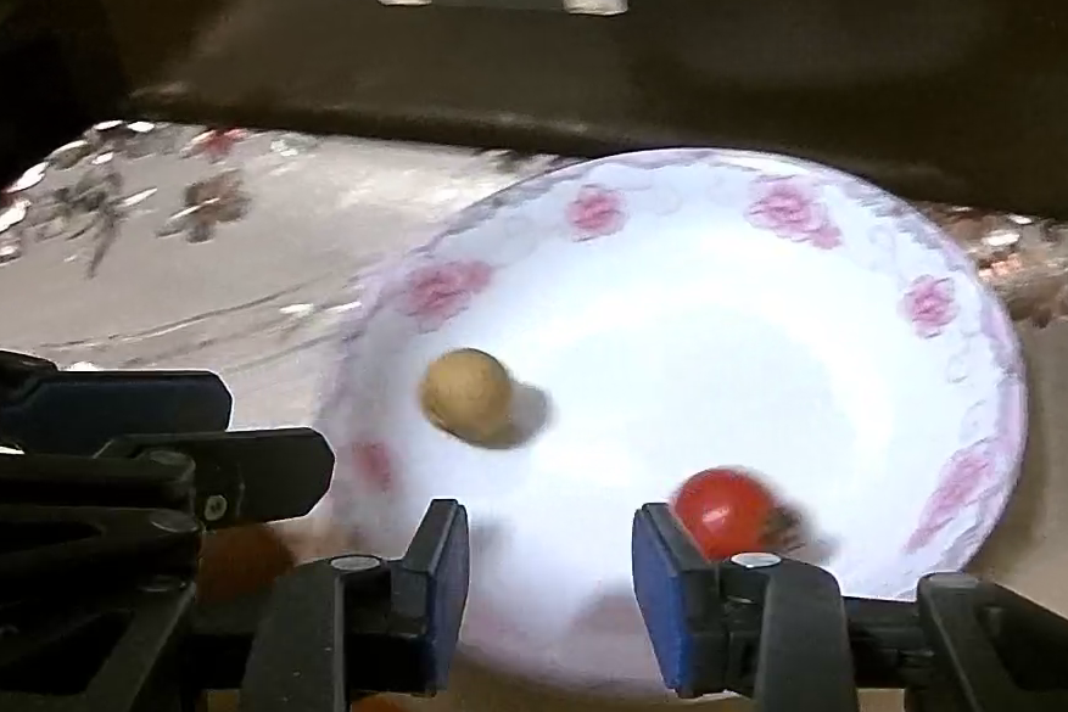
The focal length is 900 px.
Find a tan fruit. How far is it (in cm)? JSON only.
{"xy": [469, 397], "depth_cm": 23.8}
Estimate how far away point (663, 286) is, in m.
0.279
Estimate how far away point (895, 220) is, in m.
0.250
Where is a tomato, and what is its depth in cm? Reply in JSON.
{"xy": [725, 509], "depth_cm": 19.3}
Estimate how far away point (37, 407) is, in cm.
16.2
